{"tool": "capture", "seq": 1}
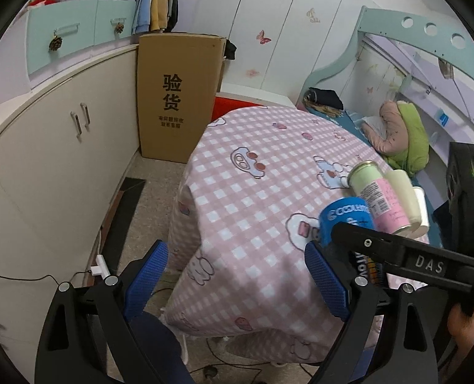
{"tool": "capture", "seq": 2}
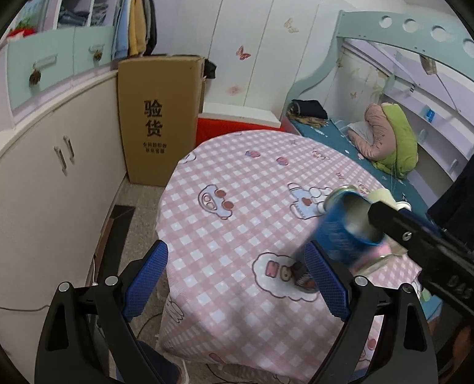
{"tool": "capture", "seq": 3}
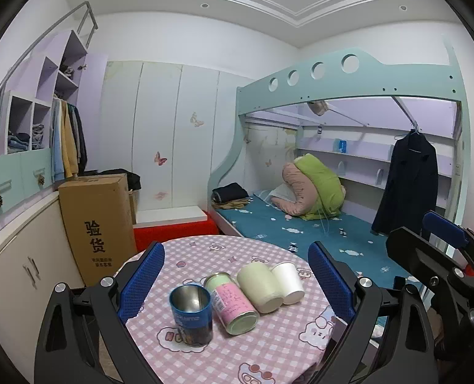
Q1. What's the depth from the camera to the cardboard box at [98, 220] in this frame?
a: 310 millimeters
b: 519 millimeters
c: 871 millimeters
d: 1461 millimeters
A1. c

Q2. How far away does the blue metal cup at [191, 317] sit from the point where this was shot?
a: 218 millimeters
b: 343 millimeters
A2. a

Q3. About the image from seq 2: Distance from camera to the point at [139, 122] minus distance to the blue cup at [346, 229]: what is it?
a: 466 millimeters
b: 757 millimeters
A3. b

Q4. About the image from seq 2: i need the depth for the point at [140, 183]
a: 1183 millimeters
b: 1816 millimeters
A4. a

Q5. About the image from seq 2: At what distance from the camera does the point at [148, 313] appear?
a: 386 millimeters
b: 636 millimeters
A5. b

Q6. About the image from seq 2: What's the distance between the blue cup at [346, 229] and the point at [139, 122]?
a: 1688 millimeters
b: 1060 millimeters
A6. b

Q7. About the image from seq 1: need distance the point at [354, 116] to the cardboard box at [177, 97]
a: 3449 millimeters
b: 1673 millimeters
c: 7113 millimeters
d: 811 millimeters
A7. b

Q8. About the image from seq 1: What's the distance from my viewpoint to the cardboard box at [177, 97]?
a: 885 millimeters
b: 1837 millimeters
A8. a

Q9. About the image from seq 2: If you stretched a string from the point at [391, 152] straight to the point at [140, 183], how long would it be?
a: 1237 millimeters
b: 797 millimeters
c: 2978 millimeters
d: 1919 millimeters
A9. d

